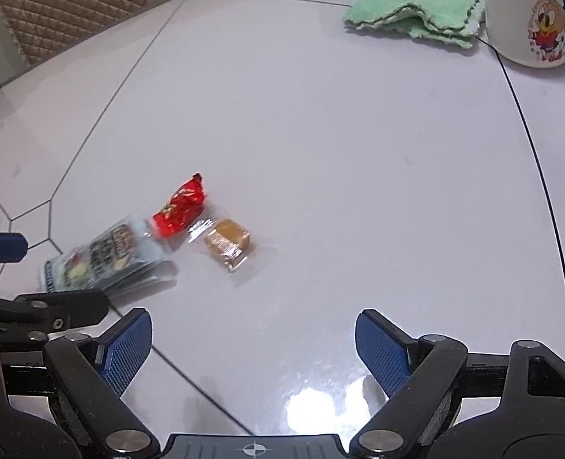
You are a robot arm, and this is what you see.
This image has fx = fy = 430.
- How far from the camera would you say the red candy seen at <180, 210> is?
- It's roughly 260 mm from the lens.
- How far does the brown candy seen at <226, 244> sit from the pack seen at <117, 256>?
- Just about 65 mm.
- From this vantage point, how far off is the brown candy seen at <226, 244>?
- I'd estimate 239 mm.
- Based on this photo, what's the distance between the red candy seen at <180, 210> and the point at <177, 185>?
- ~43 mm
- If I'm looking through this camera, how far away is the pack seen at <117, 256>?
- Maybe 237 mm.
